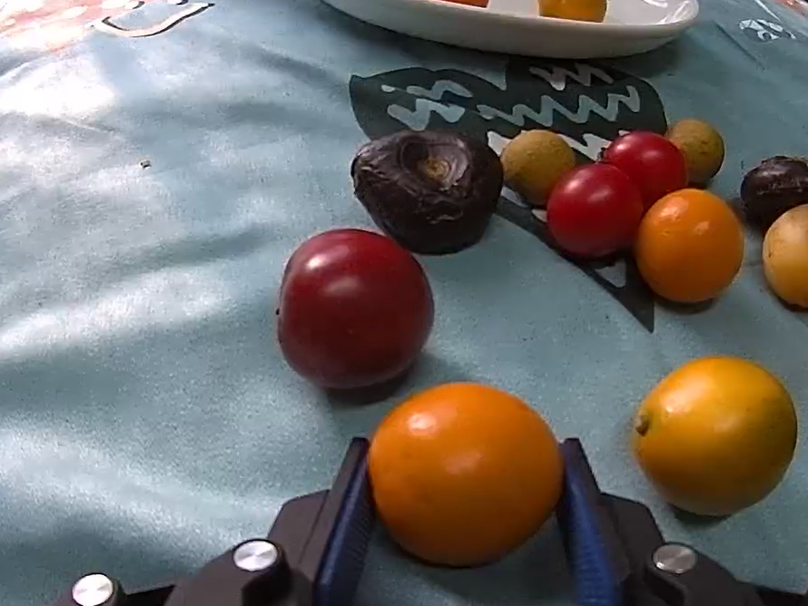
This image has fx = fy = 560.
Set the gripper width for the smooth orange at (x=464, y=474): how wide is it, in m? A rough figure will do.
I'd put it at 0.04 m.

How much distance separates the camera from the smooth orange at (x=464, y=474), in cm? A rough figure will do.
Looks like 10 cm.

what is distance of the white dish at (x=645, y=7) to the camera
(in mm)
Its depth is about 323 mm.

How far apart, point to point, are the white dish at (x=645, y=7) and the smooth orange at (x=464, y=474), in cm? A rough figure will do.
roughly 35 cm

